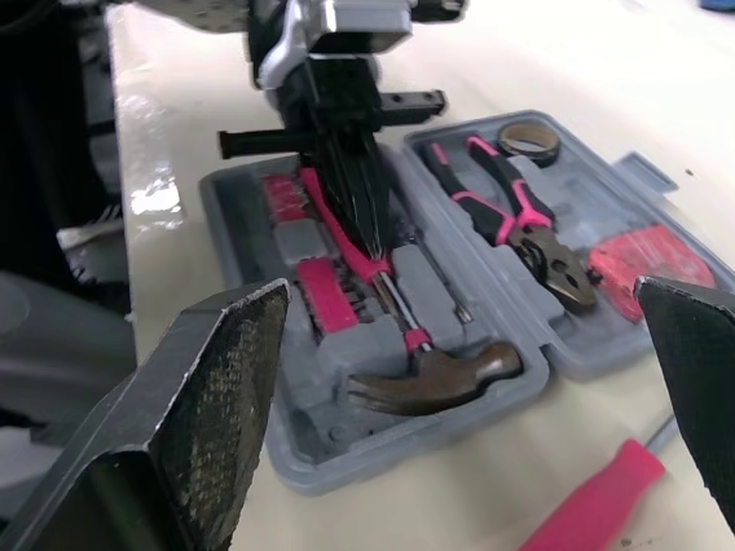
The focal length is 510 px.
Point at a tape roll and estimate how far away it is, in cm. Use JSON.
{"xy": [527, 142], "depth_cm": 34.3}
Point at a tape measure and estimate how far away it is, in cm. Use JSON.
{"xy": [655, 264], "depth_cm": 26.3}
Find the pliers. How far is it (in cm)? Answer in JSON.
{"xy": [522, 212], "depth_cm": 28.7}
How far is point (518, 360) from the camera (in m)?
0.219
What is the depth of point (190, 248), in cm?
28.4
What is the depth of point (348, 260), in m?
0.258
